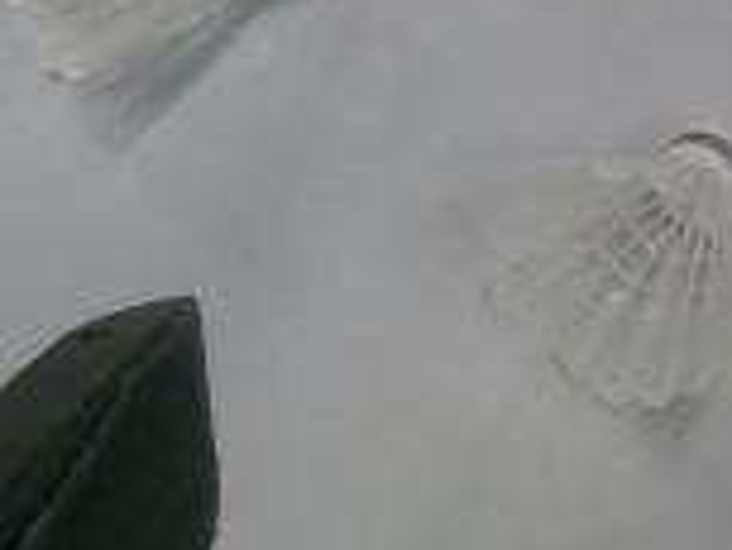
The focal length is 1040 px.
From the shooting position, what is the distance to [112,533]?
0.08 metres

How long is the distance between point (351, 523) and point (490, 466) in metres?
0.04

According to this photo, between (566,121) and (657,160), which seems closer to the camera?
(657,160)

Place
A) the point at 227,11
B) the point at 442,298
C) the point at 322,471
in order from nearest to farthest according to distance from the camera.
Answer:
the point at 322,471, the point at 442,298, the point at 227,11

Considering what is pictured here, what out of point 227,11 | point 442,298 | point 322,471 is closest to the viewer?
point 322,471

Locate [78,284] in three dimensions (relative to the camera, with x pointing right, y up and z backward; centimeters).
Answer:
(-6.3, -0.2, -24.5)

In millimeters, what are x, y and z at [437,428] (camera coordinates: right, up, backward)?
(17, -36, -243)

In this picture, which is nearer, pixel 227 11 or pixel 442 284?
pixel 442 284

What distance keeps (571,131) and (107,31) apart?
0.405 feet

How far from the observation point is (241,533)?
226 mm

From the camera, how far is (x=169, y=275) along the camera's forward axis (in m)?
0.25

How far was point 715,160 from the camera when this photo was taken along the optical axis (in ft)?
0.85

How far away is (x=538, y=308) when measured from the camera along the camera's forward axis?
0.859ft

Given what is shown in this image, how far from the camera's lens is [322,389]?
24.3 centimetres

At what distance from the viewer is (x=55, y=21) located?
0.903 feet

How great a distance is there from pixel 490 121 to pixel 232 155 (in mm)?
71

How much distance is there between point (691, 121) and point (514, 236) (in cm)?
7.3

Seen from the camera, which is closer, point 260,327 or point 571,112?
point 260,327

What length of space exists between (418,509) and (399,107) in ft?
0.36

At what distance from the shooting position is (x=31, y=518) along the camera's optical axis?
2.81 inches

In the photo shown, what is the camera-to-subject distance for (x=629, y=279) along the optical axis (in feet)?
0.89

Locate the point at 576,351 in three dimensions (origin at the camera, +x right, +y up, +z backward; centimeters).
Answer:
(5.4, -1.9, -25.8)

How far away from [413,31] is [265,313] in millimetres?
97
